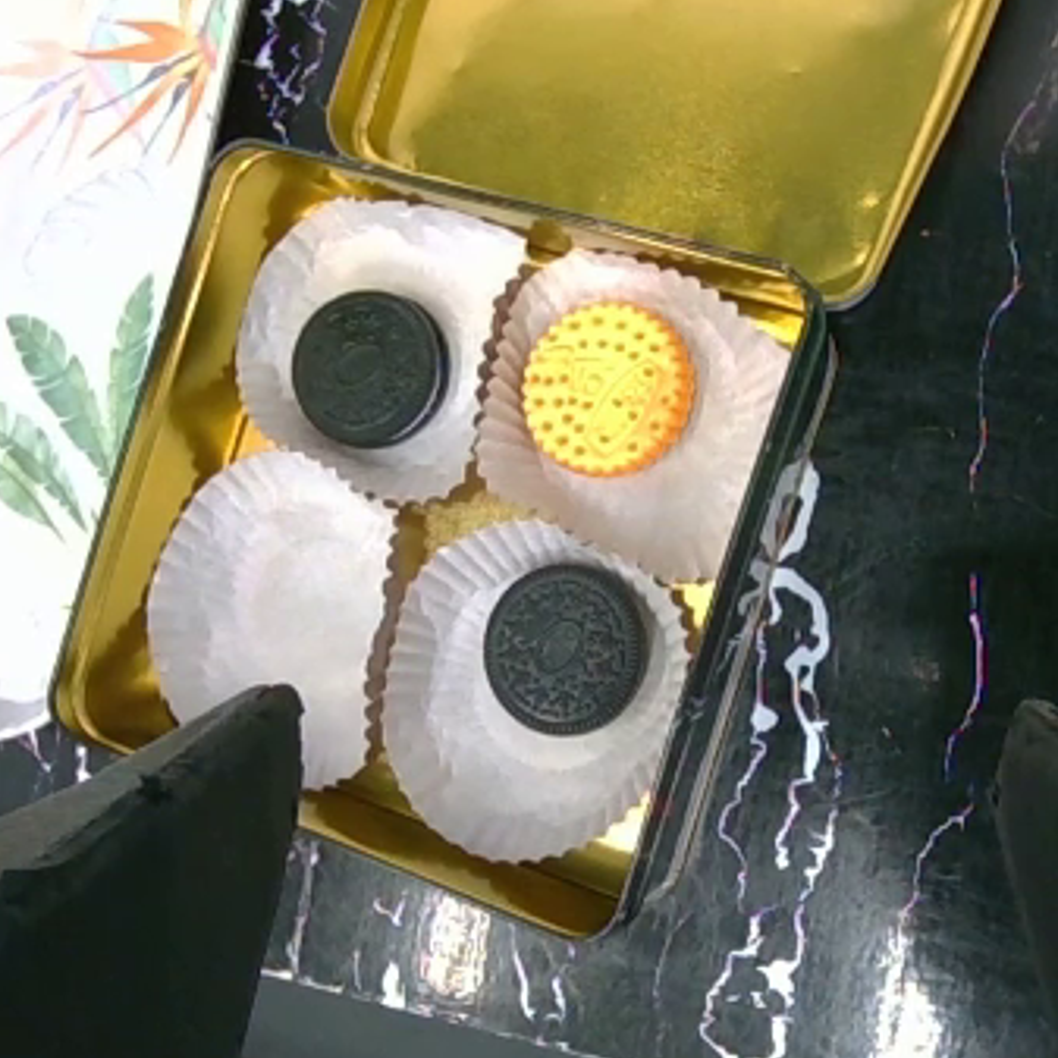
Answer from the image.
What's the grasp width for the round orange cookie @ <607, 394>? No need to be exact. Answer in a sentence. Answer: I'd say 47 mm.
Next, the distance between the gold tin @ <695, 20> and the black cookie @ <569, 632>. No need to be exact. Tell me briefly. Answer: Best guess: 178 mm.
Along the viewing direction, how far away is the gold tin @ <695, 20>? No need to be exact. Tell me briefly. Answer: 349 mm.
